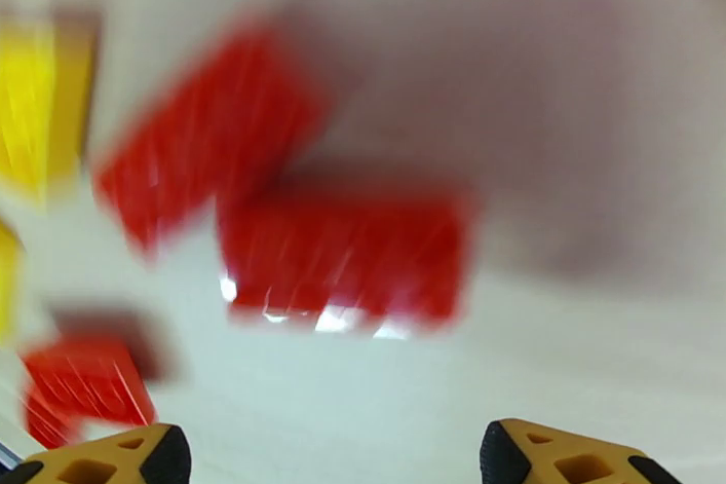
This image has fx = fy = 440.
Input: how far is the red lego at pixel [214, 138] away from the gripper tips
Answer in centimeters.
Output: 7.7 cm
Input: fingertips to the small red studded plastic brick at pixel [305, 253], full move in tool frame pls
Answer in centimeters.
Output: 0.8 cm left, then 3.4 cm up, then 3.2 cm forward
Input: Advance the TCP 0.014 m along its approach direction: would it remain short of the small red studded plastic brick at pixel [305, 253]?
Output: yes
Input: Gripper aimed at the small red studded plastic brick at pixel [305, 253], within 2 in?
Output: yes
